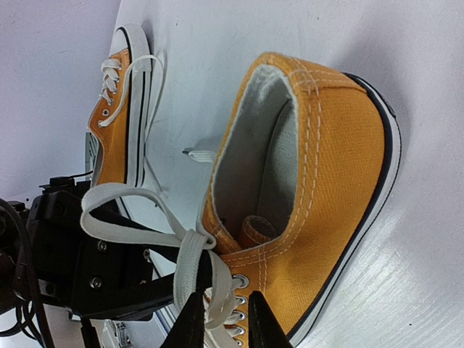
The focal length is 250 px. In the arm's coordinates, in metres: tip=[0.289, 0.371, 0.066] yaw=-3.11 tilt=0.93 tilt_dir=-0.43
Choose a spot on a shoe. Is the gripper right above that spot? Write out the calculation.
Shoe: pixel (118, 119)
Where the gripper would land: (267, 281)
Error right in the image ≈ -0.261 m
Error up in the image ≈ 0.104 m
Image right, in the arm's axes = (cos(yaw), sin(yaw)) = (cos(-3.11), sin(-3.11)) = (-1.000, -0.032)
Image up, in the arm's axes = (-sin(yaw), cos(yaw)) = (0.032, -1.000)
Move = error right × image right + error up × image up = -0.261 × (-1.000, -0.032) + 0.104 × (0.032, -1.000) = (0.264, -0.096) m
Goal = tip + move = (0.289, 0.371) + (0.264, -0.096) = (0.553, 0.275) m
Distance to move = √(0.264² + (-0.096)²) = 0.281 m
Lined up (within 0.02 m)? 0.281 ≥ 0.02, so no
